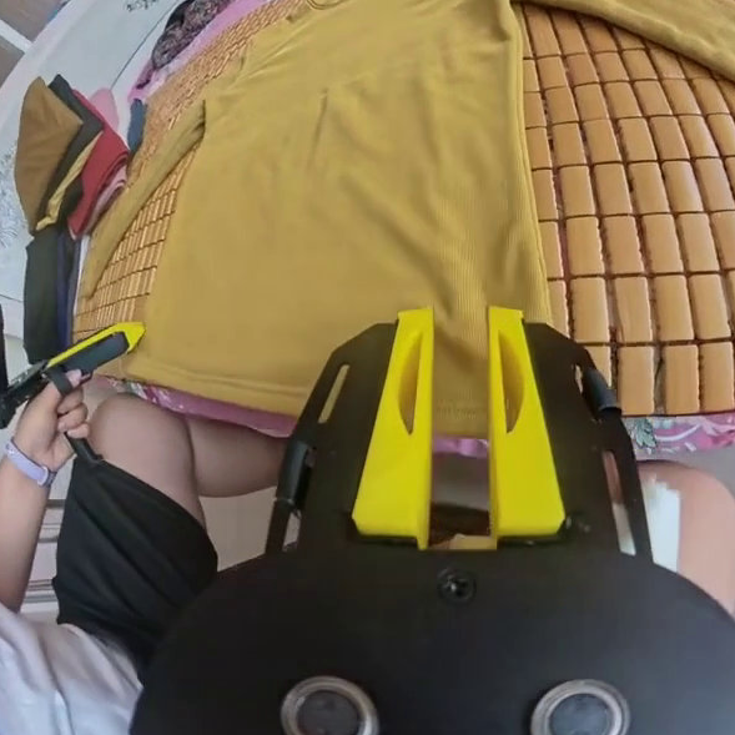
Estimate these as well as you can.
Tell me the distance from the viewpoint to point (219, 270). Use cm. Answer in JSON.
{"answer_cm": 35.4}

Tell me the distance from the viewpoint to point (165, 437). Use cm. Answer in JSON.
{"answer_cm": 51.3}

Tell me the distance from the viewpoint to point (152, 358). Use cm. Answer in JSON.
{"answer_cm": 43.2}

